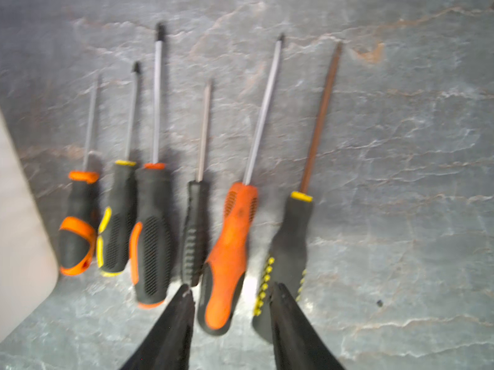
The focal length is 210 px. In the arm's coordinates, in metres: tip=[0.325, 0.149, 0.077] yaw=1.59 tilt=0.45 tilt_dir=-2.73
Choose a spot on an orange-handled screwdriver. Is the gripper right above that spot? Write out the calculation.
Orange-handled screwdriver: at (231, 231)
Where the gripper would land: (243, 256)
Error right in the image ≈ -0.009 m
Error up in the image ≈ 0.016 m
Image right, in the arm's axes = (cos(yaw), sin(yaw)) = (cos(1.59), sin(1.59)) = (-0.019, 1.000)
Image up, in the arm's axes = (-sin(yaw), cos(yaw)) = (-1.000, -0.019)
Move = error right * image right + error up * image up = -0.009 * (-0.019, 1.000) + 0.016 * (-1.000, -0.019) = (-0.016, -0.009) m
New position = tip + move = (0.325, 0.149) + (-0.016, -0.009) = (0.309, 0.140) m
Distance to move = sqrt((-0.016)^2 + (-0.009)^2) = 0.018 m
Lined up (within 0.02 m)? 0.018 < 0.02, so yes
